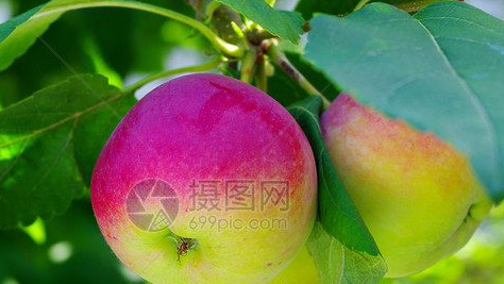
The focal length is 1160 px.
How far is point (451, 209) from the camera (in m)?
0.309
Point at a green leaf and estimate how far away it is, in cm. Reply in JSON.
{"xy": [459, 79], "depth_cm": 24.4}
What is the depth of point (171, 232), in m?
0.305
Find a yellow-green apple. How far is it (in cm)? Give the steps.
Location: (205, 186)
Endpoints: (90, 195), (316, 180)
Apparent span = √((316 − 90)² + (195 − 180)²) = 226 px
Real span ≈ 5.8 cm
Depth = focal length × real span ÷ apparent span = 1160 × 5.8 ÷ 226 = 29.8 cm
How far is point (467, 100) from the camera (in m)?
0.235
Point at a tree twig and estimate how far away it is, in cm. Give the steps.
Location: (294, 72)
Endpoints: (268, 48), (328, 105)
Apparent span = √((328 − 268)² + (105 − 48)²) = 83 px
Real span ≈ 2.4 cm
Depth = focal length × real span ÷ apparent span = 1160 × 2.4 ÷ 83 = 33.5 cm
